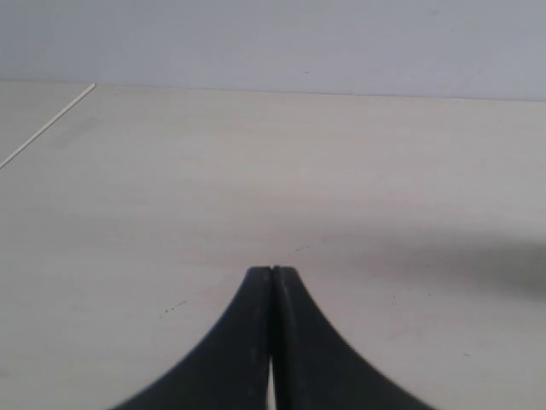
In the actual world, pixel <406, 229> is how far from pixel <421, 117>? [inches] 9.9in.
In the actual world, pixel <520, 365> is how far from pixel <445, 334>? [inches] 2.0in.
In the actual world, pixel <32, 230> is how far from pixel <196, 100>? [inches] 12.6in.
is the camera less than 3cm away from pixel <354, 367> Nope.
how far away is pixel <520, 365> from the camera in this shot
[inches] 11.5in.
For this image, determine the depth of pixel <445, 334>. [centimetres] 31.2cm.
